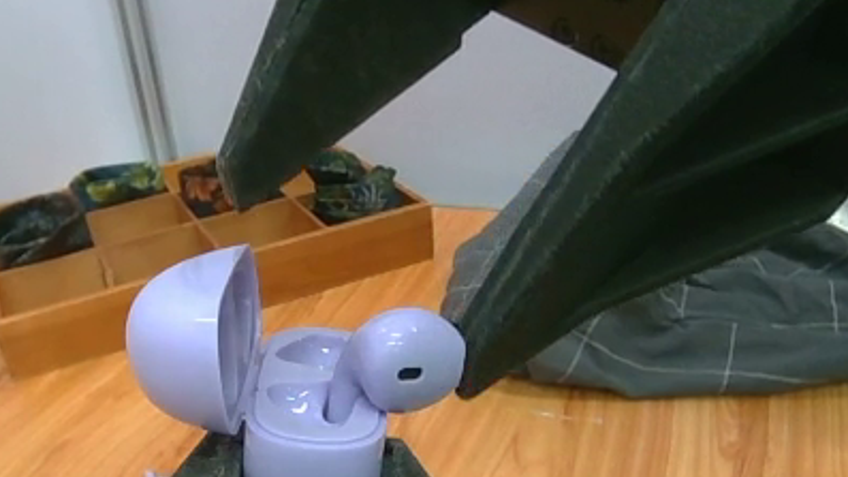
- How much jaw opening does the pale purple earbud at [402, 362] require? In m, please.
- 0.019 m
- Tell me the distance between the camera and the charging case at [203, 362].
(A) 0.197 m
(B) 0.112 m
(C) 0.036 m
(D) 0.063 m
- B
